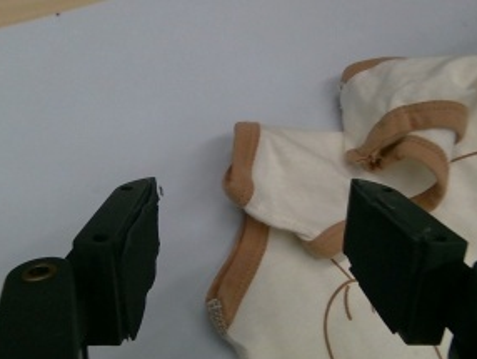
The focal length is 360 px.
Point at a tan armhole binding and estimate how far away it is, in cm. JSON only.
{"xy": [237, 273], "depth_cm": 16.1}
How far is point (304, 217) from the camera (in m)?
0.169
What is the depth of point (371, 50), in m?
0.247
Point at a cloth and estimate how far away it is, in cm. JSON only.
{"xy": [452, 136], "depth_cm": 16.6}
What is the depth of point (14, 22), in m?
0.237
